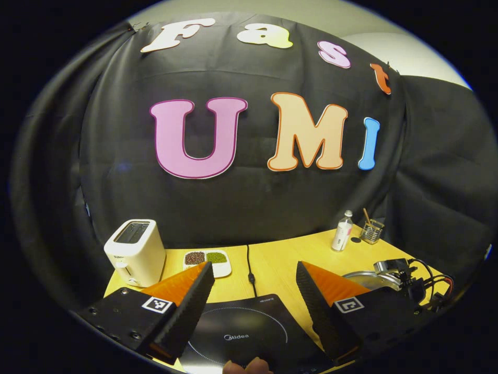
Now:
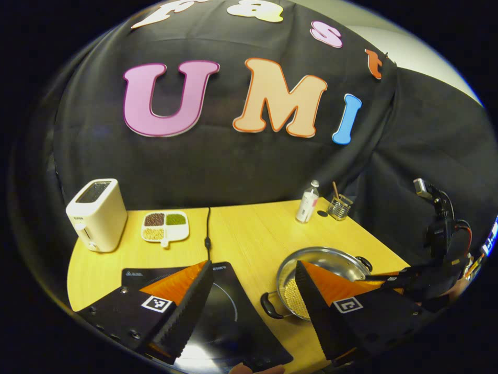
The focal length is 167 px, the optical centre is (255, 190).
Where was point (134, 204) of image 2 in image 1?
[171, 243]
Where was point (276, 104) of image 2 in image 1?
[305, 139]
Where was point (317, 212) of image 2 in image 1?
[351, 239]
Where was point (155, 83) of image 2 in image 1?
[185, 122]
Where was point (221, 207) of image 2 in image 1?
[259, 244]
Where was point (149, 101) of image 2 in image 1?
[182, 141]
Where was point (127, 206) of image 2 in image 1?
[165, 245]
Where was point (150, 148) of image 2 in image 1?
[187, 189]
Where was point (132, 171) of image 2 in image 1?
[168, 211]
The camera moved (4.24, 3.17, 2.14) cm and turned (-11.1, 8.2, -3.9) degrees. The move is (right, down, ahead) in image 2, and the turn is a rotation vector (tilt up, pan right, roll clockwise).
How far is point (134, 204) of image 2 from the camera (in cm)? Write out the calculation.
In image 1: (171, 243)
Lens distortion: too large to triangulate
Estimated depth ≈ 48.7 cm
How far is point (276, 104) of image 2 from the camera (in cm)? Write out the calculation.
In image 1: (305, 139)
Lens distortion: too large to triangulate
Estimated depth ≈ 47.6 cm
